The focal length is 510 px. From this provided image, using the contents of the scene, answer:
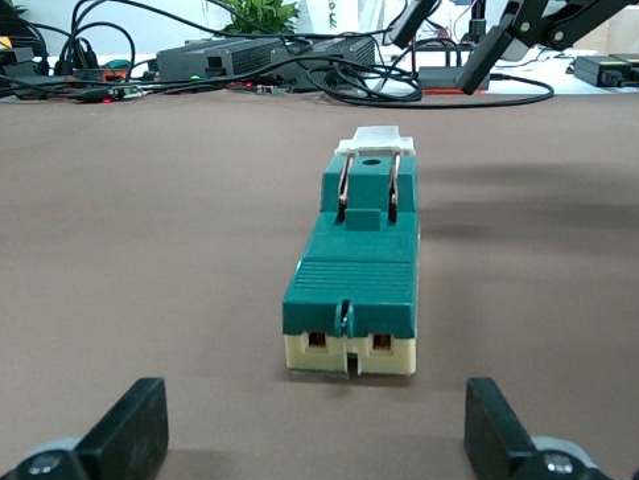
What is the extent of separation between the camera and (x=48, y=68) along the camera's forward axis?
2.924ft

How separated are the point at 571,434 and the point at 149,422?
11.9cm

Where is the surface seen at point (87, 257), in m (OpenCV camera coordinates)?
(-0.119, 0.009, 0.275)

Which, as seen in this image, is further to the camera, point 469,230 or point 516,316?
point 469,230

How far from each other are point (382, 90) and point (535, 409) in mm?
558

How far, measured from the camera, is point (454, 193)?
32.3cm

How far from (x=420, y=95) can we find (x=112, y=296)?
46.8 centimetres

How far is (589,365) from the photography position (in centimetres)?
17.0

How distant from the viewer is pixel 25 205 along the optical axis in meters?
0.35

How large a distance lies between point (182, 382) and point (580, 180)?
283mm

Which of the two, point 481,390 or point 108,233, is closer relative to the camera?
point 481,390

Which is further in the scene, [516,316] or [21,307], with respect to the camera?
[21,307]

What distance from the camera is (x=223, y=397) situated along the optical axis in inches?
6.78

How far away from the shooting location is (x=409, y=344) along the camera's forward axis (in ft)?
0.55

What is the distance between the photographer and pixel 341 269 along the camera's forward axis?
0.18 m

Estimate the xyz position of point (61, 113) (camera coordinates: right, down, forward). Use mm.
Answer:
(-318, -158, 651)

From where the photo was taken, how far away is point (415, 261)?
184 mm

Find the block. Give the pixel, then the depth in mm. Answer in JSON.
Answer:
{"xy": [354, 269], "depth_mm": 182}
